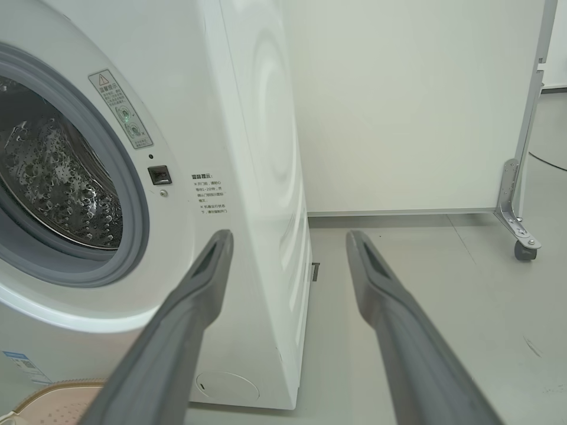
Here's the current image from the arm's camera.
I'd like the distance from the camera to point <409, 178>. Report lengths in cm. Depth: 88.7 cm.
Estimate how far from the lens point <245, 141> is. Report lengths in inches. About 12.3 in.
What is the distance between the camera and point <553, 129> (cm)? 171.2 cm, roughly.
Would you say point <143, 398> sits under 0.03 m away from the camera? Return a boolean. false
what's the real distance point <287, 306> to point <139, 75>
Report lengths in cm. approx 37.0 cm
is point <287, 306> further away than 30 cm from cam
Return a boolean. true
